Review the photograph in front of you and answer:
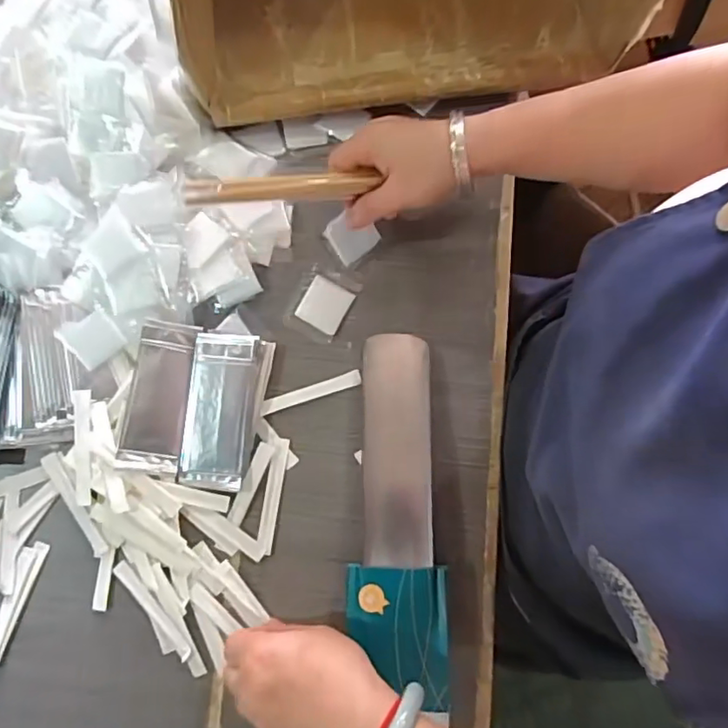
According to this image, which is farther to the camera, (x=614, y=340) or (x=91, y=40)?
(x=91, y=40)

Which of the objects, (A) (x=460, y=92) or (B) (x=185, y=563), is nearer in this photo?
(B) (x=185, y=563)

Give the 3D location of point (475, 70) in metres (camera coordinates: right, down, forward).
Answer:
(0.097, -0.255, 0.483)

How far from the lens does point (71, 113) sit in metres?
0.464

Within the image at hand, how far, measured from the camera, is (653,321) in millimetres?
261

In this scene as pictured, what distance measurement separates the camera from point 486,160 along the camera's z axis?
40.5cm

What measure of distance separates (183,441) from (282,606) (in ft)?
0.497

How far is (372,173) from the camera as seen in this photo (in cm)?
42.3

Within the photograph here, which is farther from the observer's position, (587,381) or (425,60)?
(425,60)

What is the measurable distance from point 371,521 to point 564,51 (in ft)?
1.428

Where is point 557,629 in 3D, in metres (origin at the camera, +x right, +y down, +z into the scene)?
(0.151, 0.207, 0.434)

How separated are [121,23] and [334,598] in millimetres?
502

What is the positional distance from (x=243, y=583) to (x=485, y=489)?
206 millimetres

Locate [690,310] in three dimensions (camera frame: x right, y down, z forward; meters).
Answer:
(0.144, -0.024, 0.245)

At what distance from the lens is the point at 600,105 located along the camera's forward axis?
1.250ft

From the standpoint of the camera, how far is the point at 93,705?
0.422m

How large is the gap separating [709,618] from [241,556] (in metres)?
0.326

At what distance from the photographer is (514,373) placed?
1.536 feet

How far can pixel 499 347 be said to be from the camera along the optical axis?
472mm

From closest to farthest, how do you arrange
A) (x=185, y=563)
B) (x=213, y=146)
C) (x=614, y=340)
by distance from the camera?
(x=614, y=340) < (x=185, y=563) < (x=213, y=146)

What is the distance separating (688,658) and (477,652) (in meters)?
0.231

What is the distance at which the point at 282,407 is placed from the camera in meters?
0.461

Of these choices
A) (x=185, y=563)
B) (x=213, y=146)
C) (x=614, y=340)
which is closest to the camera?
(x=614, y=340)
